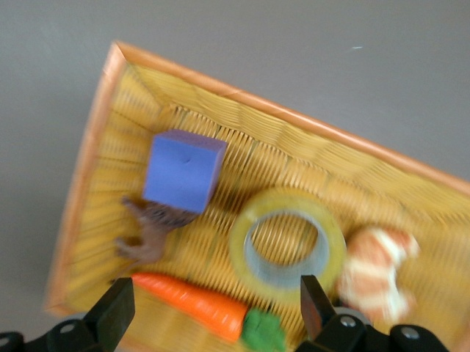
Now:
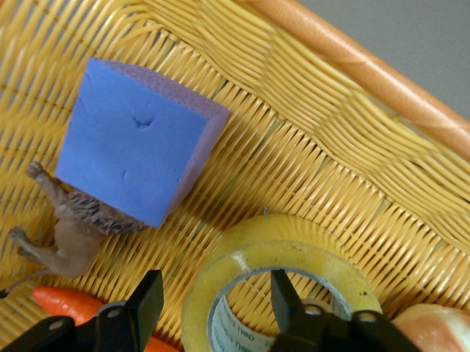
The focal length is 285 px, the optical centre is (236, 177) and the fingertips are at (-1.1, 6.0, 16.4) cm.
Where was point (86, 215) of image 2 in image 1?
[158, 220]
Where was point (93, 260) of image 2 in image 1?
[163, 249]
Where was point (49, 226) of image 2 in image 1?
[133, 234]
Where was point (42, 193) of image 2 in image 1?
[126, 215]
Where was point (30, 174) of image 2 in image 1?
[122, 203]
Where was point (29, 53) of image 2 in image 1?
[116, 138]
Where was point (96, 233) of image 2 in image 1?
[165, 229]
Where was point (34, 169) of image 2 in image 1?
[124, 199]
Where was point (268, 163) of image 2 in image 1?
[255, 167]
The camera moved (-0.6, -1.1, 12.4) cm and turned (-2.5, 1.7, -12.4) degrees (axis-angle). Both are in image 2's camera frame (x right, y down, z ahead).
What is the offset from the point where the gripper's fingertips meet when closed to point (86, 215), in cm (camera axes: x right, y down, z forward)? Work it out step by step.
In image 1: (158, 220)
Lens distortion: small
With the camera's turn undone = (158, 220) rotated by (2.5, -1.7, 12.4) degrees = (143, 189)
Disparity in x = 143 - 86 = 57 px
Pixels from centre = 143 - 236 = -93 px
Depth = (focal length · move right - pixels from centre · move ahead) / disparity = (285 · (-0.6) - (-93) · 12.4) / 57 = (-171 - (-1153.2)) / 57 = 982.2 / 57 = 17.2 cm
Right of the camera ≈ -9.2 cm
Down from the camera ≈ 2.4 cm
Offset = (right, down, depth) - fingertips = (-9.2, 2.4, 17.2) - (-1.1, 6.0, 16.4) = (-8.1, -3.6, 0.8) cm
Would the fingertips close on that exact spot? no
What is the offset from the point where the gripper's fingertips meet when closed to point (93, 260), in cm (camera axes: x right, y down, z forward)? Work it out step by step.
In image 1: (163, 249)
Lens distortion: small
With the camera's turn undone = (163, 249) rotated by (2.5, -1.7, 12.4) degrees = (142, 218)
Disparity in x = 142 - 93 = 49 px
Pixels from centre = 142 - 236 = -94 px
Depth = (focal length · move right - pixels from centre · move ahead) / disparity = (285 · (-0.6) - (-94) · 12.4) / 49 = (-171 - (-1165.6)) / 49 = 994.6 / 49 = 20.3 cm
Right of the camera ≈ -10.2 cm
Down from the camera ≈ 6.1 cm
Offset = (right, down, depth) - fingertips = (-10.2, 6.1, 20.3) - (-1.1, 6.0, 16.4) = (-9.1, 0.1, 3.9) cm
Would the fingertips close on that exact spot? no
